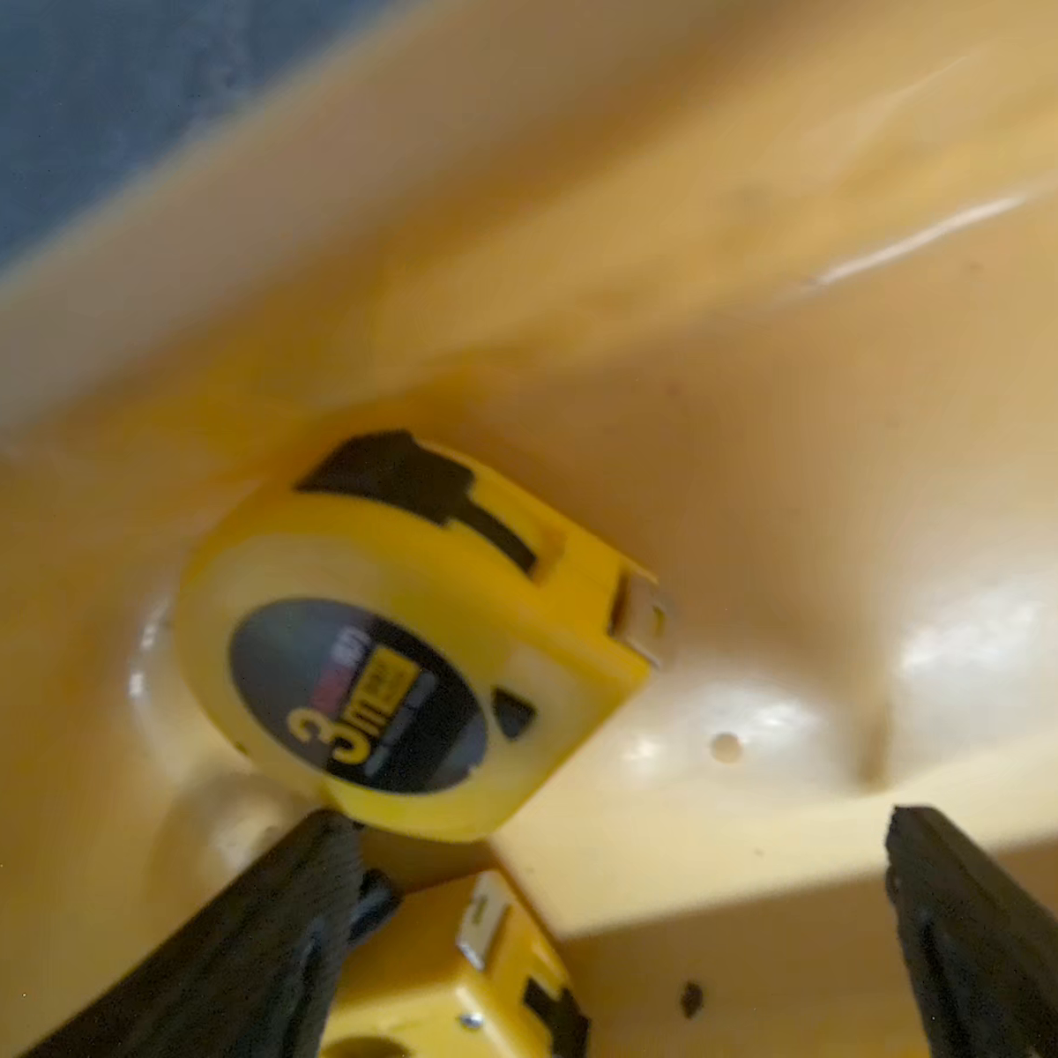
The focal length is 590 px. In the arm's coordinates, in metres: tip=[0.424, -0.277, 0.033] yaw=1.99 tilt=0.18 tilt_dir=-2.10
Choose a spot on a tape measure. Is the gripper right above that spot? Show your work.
Tape measure: at (418, 633)
Going straight down, the gripper lands at: (615, 776)
Error right in the picture: about -0.022 m
Error up in the picture: about 0.042 m
Picture right, in the arm's axes = (cos(yaw), sin(yaw)) = (cos(1.99), sin(1.99)) = (-0.407, 0.913)
Picture up, in the arm's axes = (-sin(yaw), cos(yaw)) = (-0.913, -0.407)
Move = error right * picture right + error up * picture up = -0.022 * (-0.407, 0.913) + 0.042 * (-0.913, -0.407) = (-0.029, -0.037) m
New position = tip + move = (0.424, -0.277) + (-0.029, -0.037) = (0.395, -0.314) m
Distance to move = sqrt((-0.029)^2 + (-0.037)^2) = 0.047 m
Lined up (within 0.02 m)? 0.047 >= 0.02, so no
